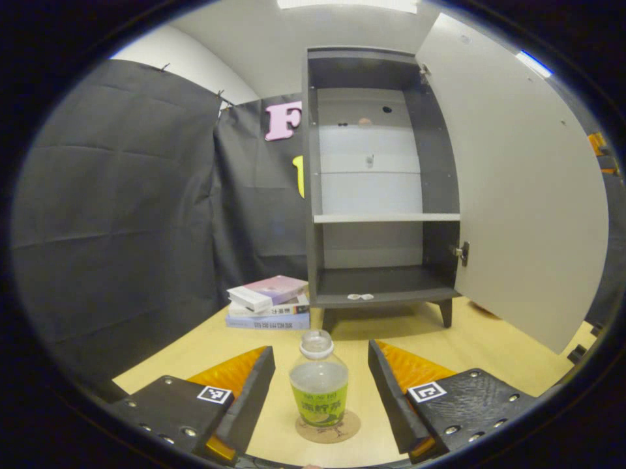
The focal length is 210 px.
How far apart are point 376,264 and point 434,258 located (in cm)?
20.8

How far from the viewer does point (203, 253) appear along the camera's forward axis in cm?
104.0

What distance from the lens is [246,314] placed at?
56.9 centimetres

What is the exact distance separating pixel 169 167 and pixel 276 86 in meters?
2.700

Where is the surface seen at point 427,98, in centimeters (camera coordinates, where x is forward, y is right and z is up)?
(45.0, 36.4, 49.8)

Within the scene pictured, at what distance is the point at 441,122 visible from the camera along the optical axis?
0.422 meters

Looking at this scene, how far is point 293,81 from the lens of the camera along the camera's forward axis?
7.420 feet

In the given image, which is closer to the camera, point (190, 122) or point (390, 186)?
point (390, 186)

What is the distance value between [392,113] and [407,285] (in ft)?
2.383

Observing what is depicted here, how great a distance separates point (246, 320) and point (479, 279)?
62.6cm

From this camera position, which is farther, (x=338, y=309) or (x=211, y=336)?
(x=338, y=309)

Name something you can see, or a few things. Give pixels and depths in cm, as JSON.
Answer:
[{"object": "wooden bench", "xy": [198, 339], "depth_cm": 45.4}]

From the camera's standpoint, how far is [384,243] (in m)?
0.690

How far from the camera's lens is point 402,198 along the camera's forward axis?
697 millimetres

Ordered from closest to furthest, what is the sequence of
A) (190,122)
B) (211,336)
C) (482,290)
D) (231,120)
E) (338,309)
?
(482,290)
(211,336)
(338,309)
(190,122)
(231,120)

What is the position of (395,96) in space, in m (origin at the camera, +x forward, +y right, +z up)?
(0.643, 0.345, 0.662)

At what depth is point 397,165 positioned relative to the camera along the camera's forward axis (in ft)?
2.238

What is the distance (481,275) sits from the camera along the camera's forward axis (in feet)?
1.028
